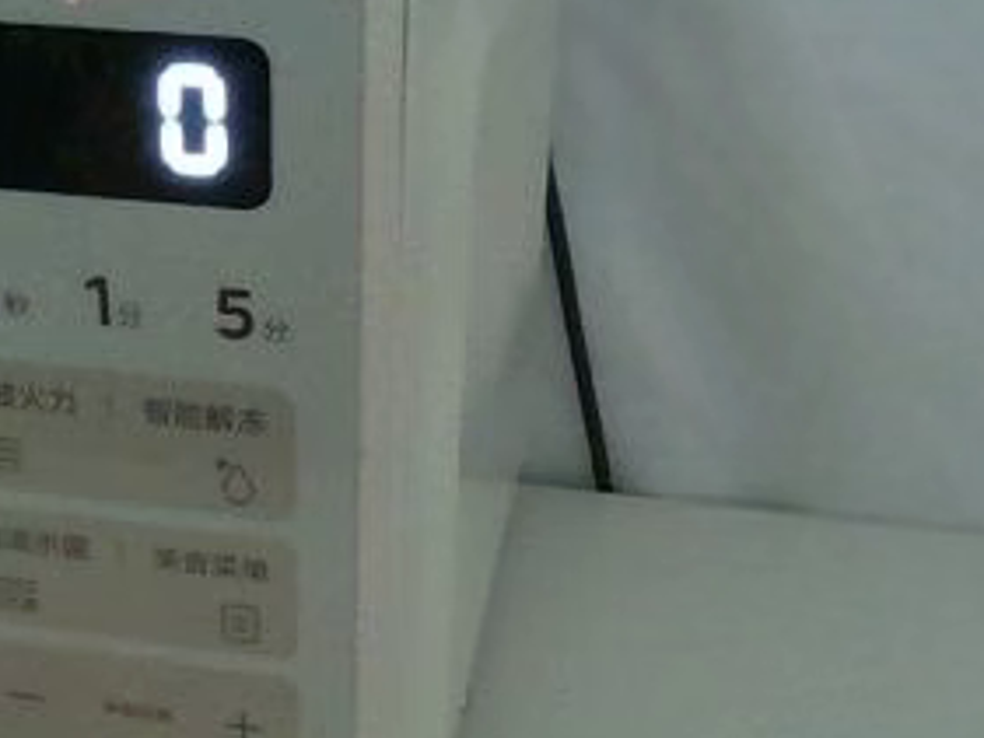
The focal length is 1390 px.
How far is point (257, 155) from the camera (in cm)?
18.9
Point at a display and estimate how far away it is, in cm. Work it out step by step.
Location: (61, 110)
Endpoints: (80, 195), (94, 28)
Apparent span = sqrt((94 - 80)^2 + (195 - 28)^2) = 168 px
Actual span ≈ 2.3 cm
Depth = focal length * actual span / apparent span = 1390 * 2.3 / 168 = 19.0 cm
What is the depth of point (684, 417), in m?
0.518
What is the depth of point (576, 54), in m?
0.462
